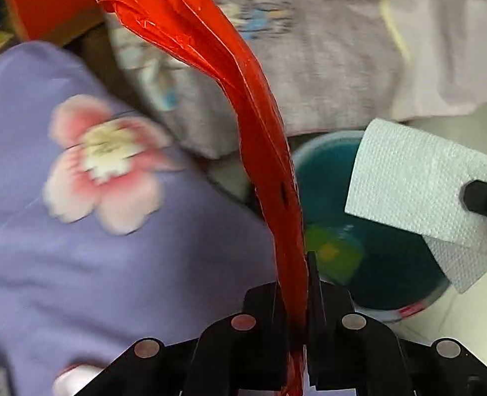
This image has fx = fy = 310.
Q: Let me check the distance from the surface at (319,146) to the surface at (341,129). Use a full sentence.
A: A string stretched from the surface at (319,146) to the surface at (341,129) would measure 0.054m.
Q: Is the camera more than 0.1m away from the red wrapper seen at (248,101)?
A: no
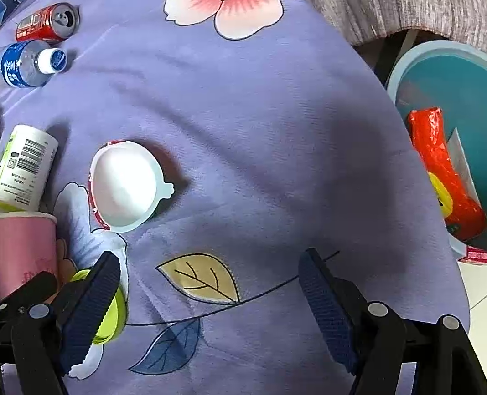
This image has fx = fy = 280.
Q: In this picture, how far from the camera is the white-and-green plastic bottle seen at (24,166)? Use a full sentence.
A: The camera depth at the white-and-green plastic bottle seen at (24,166) is 0.181m.
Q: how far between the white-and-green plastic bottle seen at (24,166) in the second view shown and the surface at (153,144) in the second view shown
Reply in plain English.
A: Straight-line distance, the white-and-green plastic bottle seen at (24,166) in the second view shown to the surface at (153,144) in the second view shown: 0.119m.
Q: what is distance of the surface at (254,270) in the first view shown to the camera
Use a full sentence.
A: The range from the camera to the surface at (254,270) in the first view shown is 0.220m.
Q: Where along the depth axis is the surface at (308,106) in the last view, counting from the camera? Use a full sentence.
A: The surface at (308,106) in the last view appears at a camera distance of 0.165m.
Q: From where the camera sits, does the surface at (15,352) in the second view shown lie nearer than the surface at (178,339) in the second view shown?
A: yes
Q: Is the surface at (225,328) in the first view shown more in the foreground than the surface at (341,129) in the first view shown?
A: yes
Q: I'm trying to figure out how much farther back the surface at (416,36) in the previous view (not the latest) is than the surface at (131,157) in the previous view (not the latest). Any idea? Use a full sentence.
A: Relative to the surface at (131,157) in the previous view (not the latest), the surface at (416,36) in the previous view (not the latest) is further back by 0.153m.
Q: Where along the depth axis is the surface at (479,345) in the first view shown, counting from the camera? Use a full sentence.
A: The distance from the camera to the surface at (479,345) in the first view shown comes out to 0.565m.
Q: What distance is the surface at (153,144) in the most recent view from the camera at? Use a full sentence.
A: The surface at (153,144) in the most recent view appears at a camera distance of 0.188m.
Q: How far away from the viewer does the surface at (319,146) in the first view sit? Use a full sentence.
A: Along the camera's viewing axis, the surface at (319,146) in the first view is 0.351m out.
